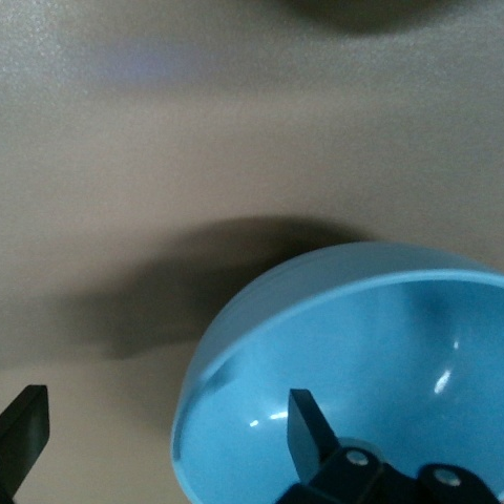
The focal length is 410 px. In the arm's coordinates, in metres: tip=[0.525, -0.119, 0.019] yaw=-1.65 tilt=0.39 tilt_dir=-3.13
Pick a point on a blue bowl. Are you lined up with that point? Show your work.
Blue bowl: at (404, 336)
Where the gripper would land: (169, 366)
Error right in the picture ≈ 0.100 m
Error up in the picture ≈ 0.022 m
Picture right, in the arm's axes = (cos(yaw), sin(yaw)) = (cos(-1.65), sin(-1.65)) = (-0.079, -0.997)
Picture up, in the arm's axes = (-sin(yaw), cos(yaw)) = (0.997, -0.079)
Move = error right * picture right + error up * picture up = 0.100 * (-0.079, -0.997) + 0.022 * (0.997, -0.079) = (0.014, -0.101) m
Target = tip + move = (0.525, -0.119) + (0.014, -0.101) = (0.539, -0.220) m
Distance to move = sqrt(0.014^2 + (-0.101)^2) = 0.102 m
Lined up (within 0.02 m)? 0.102 >= 0.02, so no
